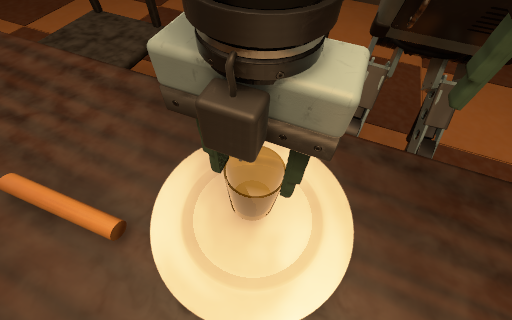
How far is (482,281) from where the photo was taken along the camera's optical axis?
0.295m

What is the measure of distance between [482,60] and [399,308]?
0.848 feet

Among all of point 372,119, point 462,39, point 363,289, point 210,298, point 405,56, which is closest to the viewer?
point 210,298

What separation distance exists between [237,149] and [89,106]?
17.18 inches

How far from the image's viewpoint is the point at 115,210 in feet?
1.086

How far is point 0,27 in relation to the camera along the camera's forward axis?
6.603 feet

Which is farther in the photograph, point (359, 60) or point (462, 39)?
point (462, 39)

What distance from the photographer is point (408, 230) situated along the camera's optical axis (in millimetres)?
329

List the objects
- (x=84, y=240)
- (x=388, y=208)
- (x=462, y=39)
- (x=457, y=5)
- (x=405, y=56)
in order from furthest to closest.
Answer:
1. (x=405, y=56)
2. (x=462, y=39)
3. (x=457, y=5)
4. (x=388, y=208)
5. (x=84, y=240)

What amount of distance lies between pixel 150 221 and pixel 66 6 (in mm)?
2929

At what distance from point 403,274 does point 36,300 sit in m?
0.419

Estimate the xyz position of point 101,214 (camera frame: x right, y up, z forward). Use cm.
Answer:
(-19.0, -6.7, 30.3)

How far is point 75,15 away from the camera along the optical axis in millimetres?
2166

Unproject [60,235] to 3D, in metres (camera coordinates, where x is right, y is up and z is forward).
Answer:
(-0.246, -0.095, 0.310)

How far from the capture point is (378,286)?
288mm

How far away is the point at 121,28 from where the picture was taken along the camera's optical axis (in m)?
1.208

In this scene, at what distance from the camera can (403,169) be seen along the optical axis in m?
0.386

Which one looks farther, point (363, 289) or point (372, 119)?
point (372, 119)

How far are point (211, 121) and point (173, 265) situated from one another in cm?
22.5

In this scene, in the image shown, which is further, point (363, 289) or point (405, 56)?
point (405, 56)

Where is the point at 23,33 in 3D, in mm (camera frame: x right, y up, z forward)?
(-1865, 1015, 1973)

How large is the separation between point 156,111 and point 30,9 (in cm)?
284.1

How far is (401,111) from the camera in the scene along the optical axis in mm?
1593
